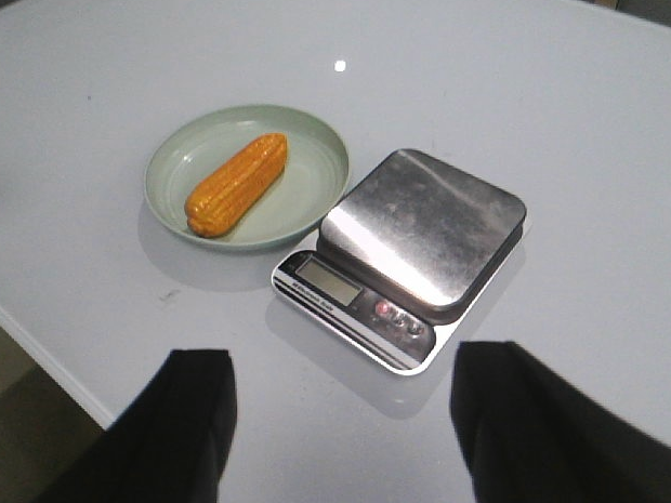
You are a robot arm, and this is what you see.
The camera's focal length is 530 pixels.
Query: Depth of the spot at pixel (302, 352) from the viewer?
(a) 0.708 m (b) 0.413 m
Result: (b)
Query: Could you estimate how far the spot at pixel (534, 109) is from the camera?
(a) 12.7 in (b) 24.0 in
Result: (b)
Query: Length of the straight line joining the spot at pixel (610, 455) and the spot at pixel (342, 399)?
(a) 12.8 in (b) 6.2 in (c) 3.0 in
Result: (a)
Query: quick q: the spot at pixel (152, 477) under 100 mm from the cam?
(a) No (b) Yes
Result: (b)
